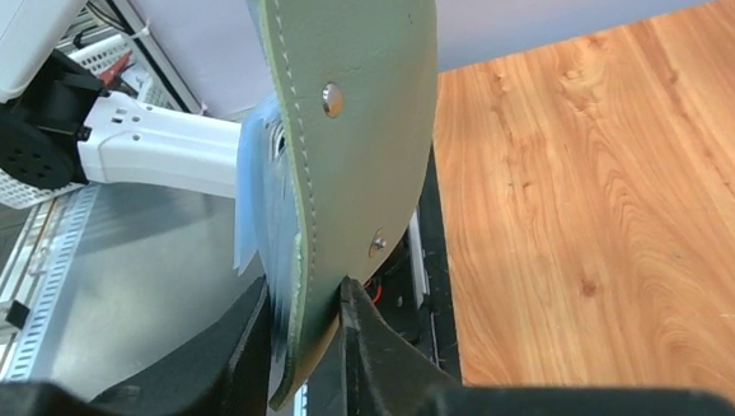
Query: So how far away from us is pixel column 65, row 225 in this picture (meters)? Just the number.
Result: 0.751
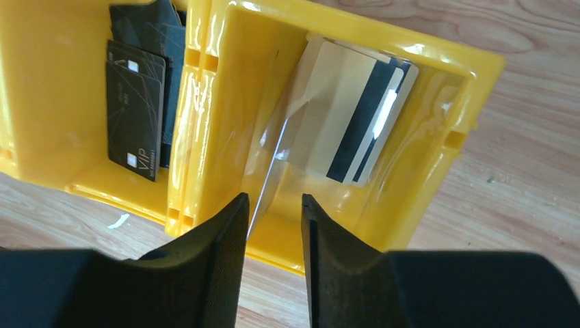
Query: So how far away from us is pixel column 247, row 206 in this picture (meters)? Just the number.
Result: 0.151
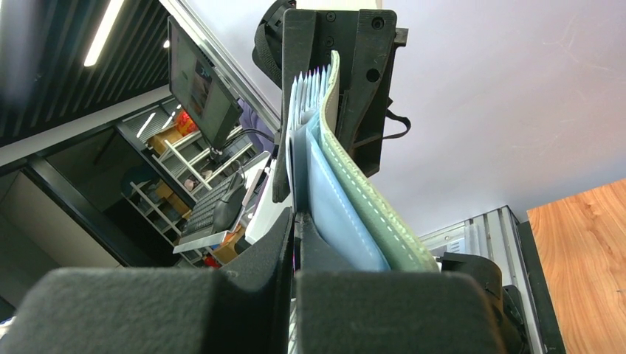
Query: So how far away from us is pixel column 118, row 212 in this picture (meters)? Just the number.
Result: 3.979
